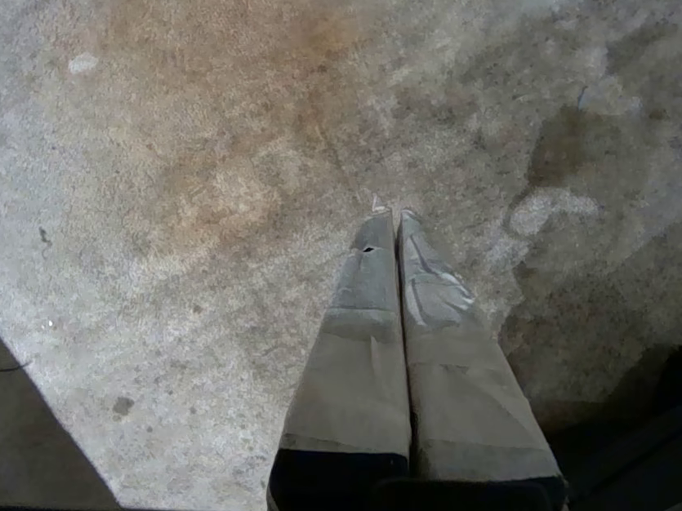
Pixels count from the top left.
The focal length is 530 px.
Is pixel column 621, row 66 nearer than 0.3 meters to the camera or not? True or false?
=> False
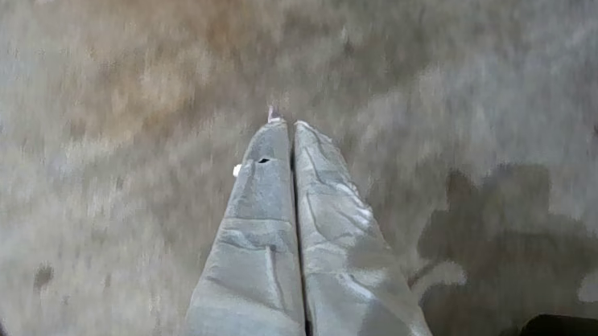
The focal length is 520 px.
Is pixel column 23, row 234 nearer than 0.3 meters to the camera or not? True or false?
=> False
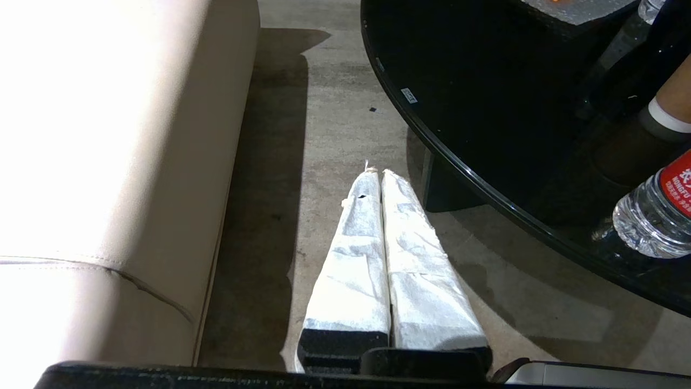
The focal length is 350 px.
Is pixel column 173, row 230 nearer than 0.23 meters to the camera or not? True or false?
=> False
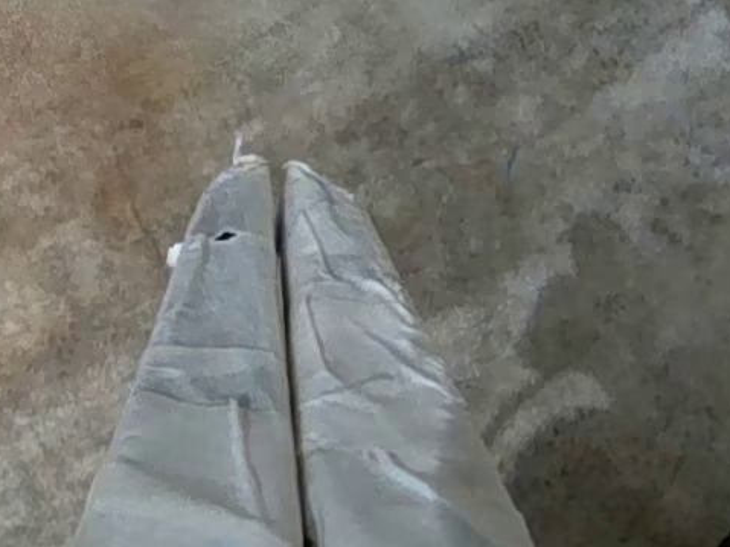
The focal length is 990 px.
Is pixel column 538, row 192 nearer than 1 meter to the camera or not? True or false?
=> True
